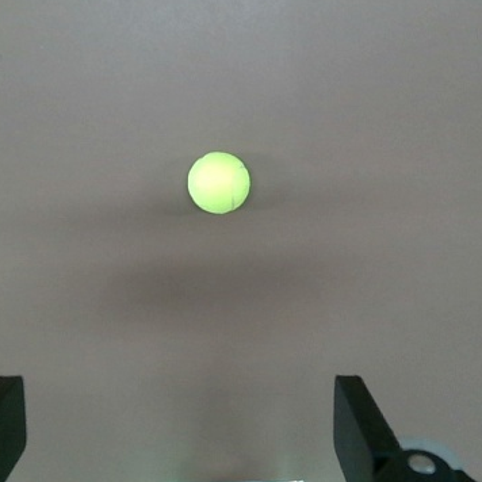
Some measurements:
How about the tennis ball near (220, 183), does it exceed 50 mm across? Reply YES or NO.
YES

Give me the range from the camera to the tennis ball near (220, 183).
541 mm

